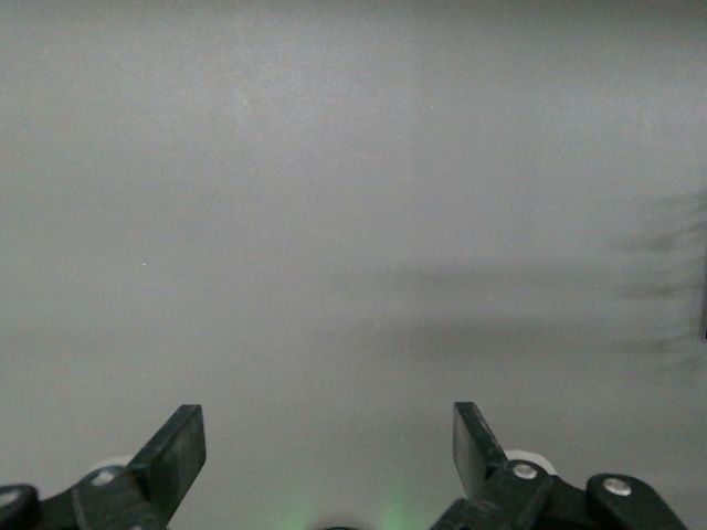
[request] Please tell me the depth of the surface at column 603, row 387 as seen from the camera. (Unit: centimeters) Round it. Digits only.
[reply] 60
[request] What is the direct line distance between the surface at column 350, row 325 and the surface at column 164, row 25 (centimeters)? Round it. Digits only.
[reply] 43
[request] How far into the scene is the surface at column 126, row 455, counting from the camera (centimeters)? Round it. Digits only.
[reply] 65
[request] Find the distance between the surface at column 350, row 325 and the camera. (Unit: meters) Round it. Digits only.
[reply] 0.59
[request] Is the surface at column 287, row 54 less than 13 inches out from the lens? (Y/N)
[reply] N
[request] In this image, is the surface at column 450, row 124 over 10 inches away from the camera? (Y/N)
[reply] Y
